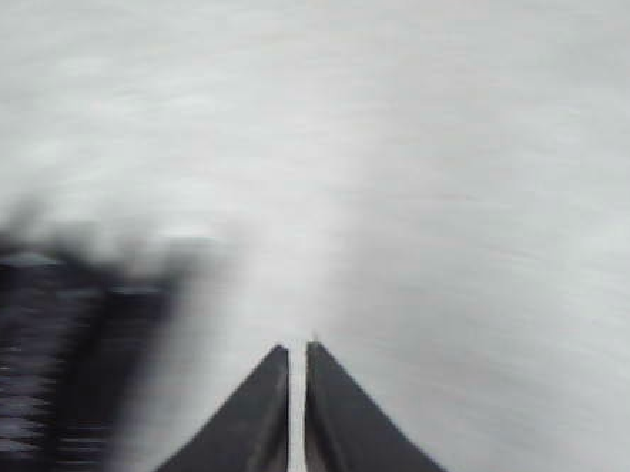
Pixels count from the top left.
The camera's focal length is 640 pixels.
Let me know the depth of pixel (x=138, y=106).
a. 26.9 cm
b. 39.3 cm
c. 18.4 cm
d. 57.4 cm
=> b
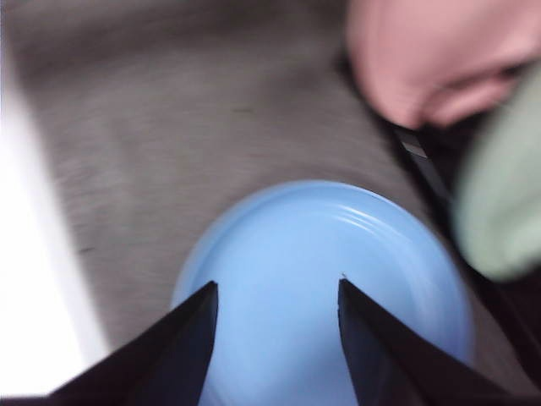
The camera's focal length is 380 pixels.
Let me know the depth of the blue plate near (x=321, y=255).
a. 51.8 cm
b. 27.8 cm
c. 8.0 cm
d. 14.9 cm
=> b
